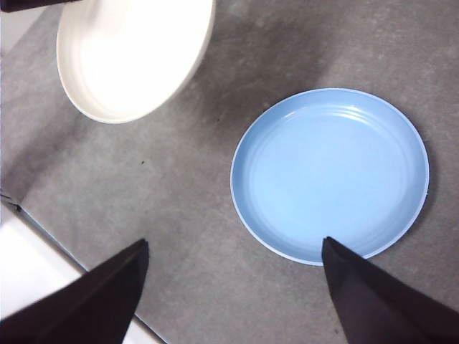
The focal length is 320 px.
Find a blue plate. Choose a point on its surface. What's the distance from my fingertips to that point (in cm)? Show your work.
Where the fingertips would meet: pixel (237, 248), depth ≈ 12.3 cm
Blue plate: pixel (332, 163), depth ≈ 35.7 cm
Forward = object depth − fingertip depth = 35.7 − 12.3 = 23.4 cm
Right of the fingertips ≈ 10.6 cm
Down from the fingertips ≈ -3.9 cm
Total distance = √(forward² + right² + down²) = √(23.4² + 10.6² + (-3.9)²) = 26.0 cm
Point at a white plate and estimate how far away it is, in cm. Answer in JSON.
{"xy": [128, 53], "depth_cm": 32.9}
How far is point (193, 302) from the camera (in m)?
0.352
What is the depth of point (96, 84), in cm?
33.6
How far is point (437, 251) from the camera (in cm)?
29.8
